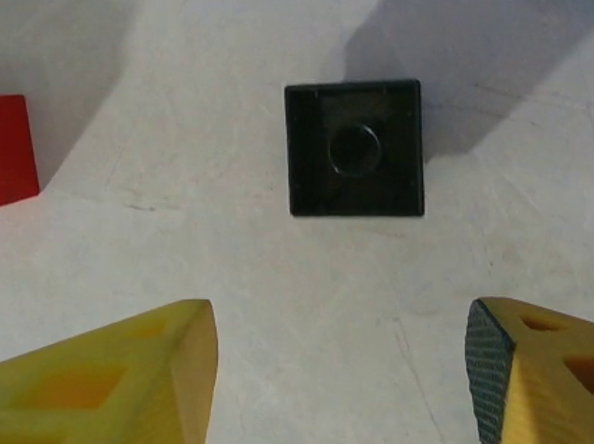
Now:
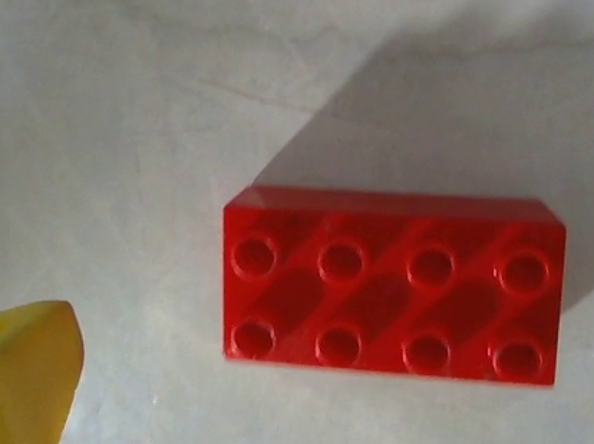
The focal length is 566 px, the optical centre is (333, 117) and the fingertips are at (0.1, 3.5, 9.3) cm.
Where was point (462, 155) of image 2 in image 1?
out of view
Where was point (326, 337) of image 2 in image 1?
out of view
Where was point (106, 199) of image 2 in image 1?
out of view
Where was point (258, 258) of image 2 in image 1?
out of view
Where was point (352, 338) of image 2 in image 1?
out of view
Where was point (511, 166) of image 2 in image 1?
[3, 75]
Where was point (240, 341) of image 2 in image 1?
out of view
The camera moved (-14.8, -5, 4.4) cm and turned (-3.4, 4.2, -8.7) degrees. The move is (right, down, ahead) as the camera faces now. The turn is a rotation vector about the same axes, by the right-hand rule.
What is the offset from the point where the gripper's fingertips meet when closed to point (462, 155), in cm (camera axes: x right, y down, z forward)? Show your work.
In image 1: out of view, so can't triangulate
Estimated depth ≈ 12.0 cm
Right of the camera = (x - centre x) * depth / focal length = (462 - 333) * 12.0 / 566 = 2.7 cm
Down from the camera = (y - centre y) * depth / focal length = (155 - 117) * 12.0 / 566 = 0.8 cm
Offset = (right, down, depth) - fingertips = (2.7, 0.8, 12.0) - (0.1, 3.5, 9.3) = (2.6, -2.7, 2.7) cm
Would closing now pinch that exact spot? no
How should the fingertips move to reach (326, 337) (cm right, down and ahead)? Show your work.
In image 1: out of view, so can't triangulate
Estimated depth ≈ 10.6 cm
Right of the camera = (x - centre x) * depth / focal length = (326 - 333) * 10.6 / 566 = -0.1 cm
Down from the camera = (y - centre y) * depth / focal length = (337 - 117) * 10.6 / 566 = 4.1 cm
Offset = (right, down, depth) - fingertips = (-0.1, 4.1, 10.6) - (0.1, 3.5, 9.3) = (-0.2, 0.6, 1.3) cm
Would closing now pinch that exact spot? maybe
